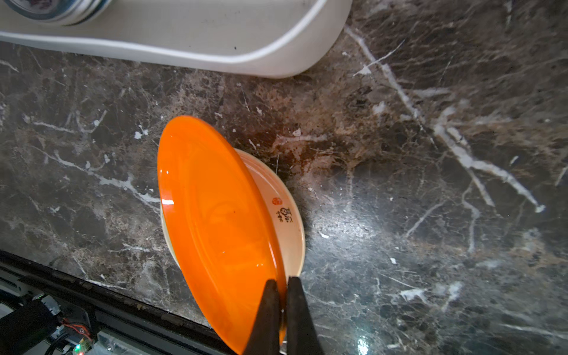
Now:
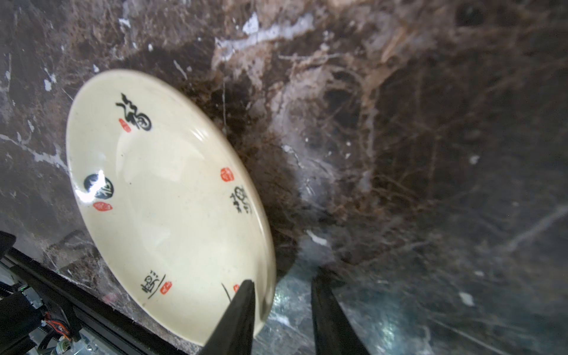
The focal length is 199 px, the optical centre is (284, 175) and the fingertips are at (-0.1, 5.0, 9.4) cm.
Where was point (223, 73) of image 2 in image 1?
[279, 150]
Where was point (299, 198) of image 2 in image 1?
[315, 214]
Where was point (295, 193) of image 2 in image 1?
[313, 211]
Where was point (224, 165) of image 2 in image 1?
[277, 195]
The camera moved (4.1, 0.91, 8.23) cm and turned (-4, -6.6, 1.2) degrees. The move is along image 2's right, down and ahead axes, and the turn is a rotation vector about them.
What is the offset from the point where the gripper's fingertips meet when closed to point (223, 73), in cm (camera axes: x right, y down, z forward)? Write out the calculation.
In image 1: (279, 150)
Lens distortion: small
Without the rotation = (279, 150) rotated by (4, 6.6, -1.2) degrees = (301, 135)
Disparity in x = 301 - 223 = 78 px
Pixels from centre = 301 - 284 = 17 px
Depth = (focal length * move right - pixels from centre * move ahead) / disparity = (199 * 4.1 - 17 * 8.23) / 78 = (815.9 - 139.91) / 78 = 675.99 / 78 = 8.7 cm
Right of the camera: about -2.6 cm
Down from the camera: about -4.2 cm
Offset = (right, down, depth) - fingertips = (-2.6, -4.2, 8.7) - (-0.1, 5.0, 9.4) = (-2.5, -9.2, -0.7) cm
Between the fingers? no
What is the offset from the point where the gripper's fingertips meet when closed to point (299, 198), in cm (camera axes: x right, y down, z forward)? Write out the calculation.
In image 1: (315, 214)
Lens distortion: small
Without the rotation = (315, 214) rotated by (4, 6.6, -1.2) degrees = (339, 200)
Disparity in x = 339 - 299 = 40 px
Pixels from centre = 339 - 284 = 55 px
Depth = (focal length * move right - pixels from centre * move ahead) / disparity = (199 * 4.1 - 55 * 8.23) / 40 = (815.9 - 452.65) / 40 = 363.25 / 40 = 9.1 cm
Right of the camera = (x - centre x) * depth / focal length = (299 - 284) * 9.1 / 199 = 0.7 cm
Down from the camera = (y - centre y) * depth / focal length = (198 - 175) * 9.1 / 199 = 1.1 cm
Offset = (right, down, depth) - fingertips = (0.7, 1.1, 9.1) - (-0.1, 5.0, 9.4) = (0.8, -3.9, -0.3) cm
Between the fingers? no
